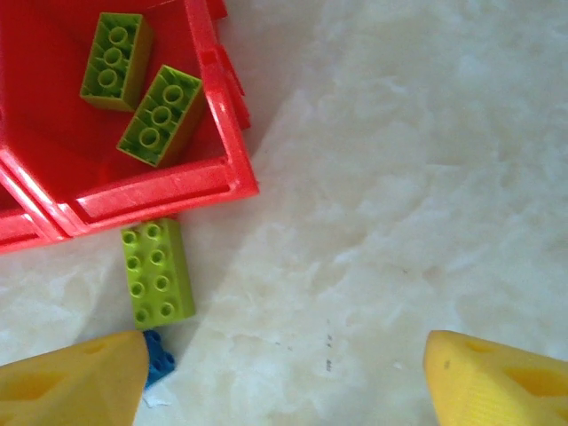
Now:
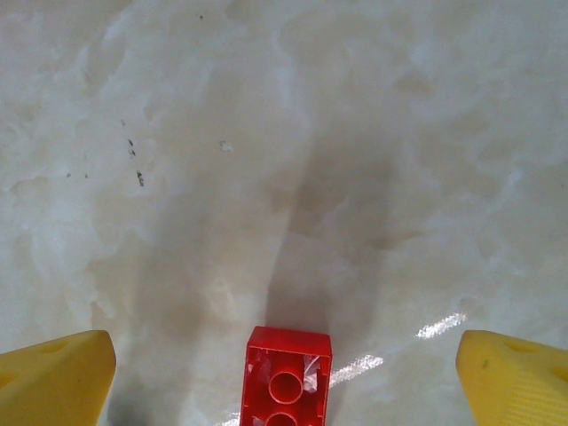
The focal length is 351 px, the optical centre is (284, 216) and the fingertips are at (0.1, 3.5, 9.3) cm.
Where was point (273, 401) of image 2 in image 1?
out of view
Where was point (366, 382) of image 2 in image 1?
out of view
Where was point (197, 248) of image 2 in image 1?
out of view
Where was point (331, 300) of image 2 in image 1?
out of view
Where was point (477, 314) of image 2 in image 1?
out of view
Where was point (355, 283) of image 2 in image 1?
out of view
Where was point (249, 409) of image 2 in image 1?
out of view
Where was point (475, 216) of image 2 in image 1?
out of view
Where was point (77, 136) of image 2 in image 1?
[293, 319]
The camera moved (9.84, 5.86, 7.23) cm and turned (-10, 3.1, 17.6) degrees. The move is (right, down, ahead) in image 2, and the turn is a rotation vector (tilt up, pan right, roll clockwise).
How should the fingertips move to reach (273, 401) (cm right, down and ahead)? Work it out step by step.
Match in image 1: out of view, so can't triangulate
Depth by eye ~ 13.7 cm
Right of the camera = (x - centre x) * depth / focal length = (273 - 284) * 13.7 / 351 = -0.4 cm
Down from the camera = (y - centre y) * depth / focal length = (401 - 216) * 13.7 / 351 = 7.2 cm
Offset = (right, down, depth) - fingertips = (-0.4, 7.2, 13.7) - (0.1, 3.5, 9.3) = (-0.5, 3.7, 4.4) cm
Between the fingers? no
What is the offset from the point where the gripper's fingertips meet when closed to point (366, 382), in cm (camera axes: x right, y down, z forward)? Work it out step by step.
Match in image 1: out of view, so can't triangulate
Depth by eye ~ 14.8 cm
Right of the camera = (x - centre x) * depth / focal length = (366 - 284) * 14.8 / 351 = 3.5 cm
Down from the camera = (y - centre y) * depth / focal length = (382 - 216) * 14.8 / 351 = 7.0 cm
Offset = (right, down, depth) - fingertips = (3.5, 7.0, 14.8) - (0.1, 3.5, 9.3) = (3.4, 3.5, 5.5) cm
Between the fingers? no
